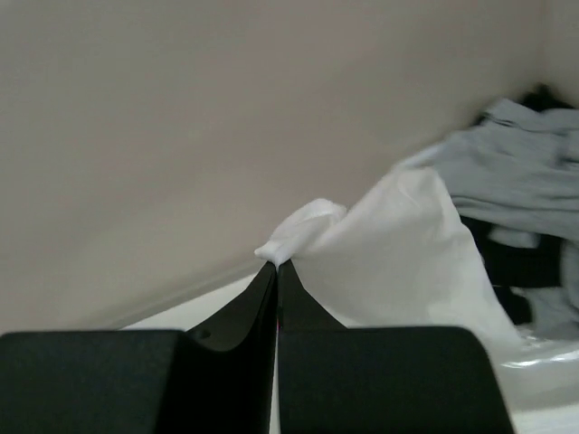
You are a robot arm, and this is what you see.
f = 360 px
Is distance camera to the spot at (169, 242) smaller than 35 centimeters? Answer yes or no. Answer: No
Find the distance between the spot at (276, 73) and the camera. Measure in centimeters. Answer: Roughly 45.2 centimeters
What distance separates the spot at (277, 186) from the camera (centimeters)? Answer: Roughly 58.9 centimeters
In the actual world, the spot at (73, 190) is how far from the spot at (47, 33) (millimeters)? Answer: Roughly 228 millimeters
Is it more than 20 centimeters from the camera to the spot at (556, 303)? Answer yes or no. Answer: Yes
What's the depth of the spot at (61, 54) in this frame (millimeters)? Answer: Roughly 401 millimeters
